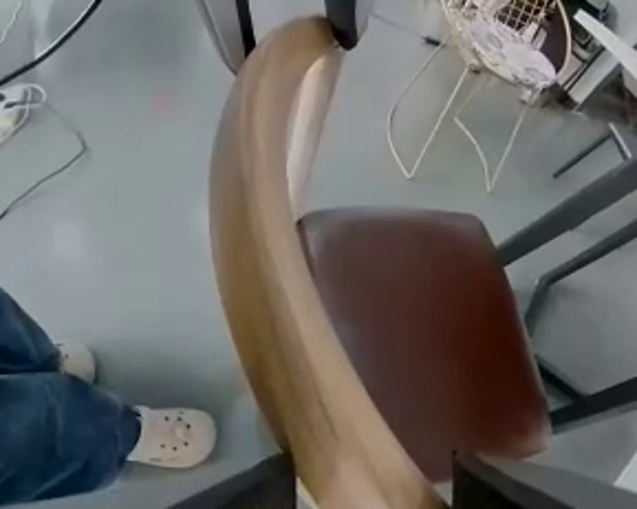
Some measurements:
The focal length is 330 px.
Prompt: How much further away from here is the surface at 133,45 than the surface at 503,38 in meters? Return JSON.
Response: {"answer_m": 0.25}

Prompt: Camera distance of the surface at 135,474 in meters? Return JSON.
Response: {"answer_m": 0.58}

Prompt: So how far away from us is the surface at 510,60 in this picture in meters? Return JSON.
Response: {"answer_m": 0.89}

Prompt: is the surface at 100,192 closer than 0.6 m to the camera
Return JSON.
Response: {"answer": false}

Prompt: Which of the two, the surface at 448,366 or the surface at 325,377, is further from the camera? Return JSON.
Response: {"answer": "surface at 448,366"}

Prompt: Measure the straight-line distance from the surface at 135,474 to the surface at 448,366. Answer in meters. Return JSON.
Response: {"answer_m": 0.67}

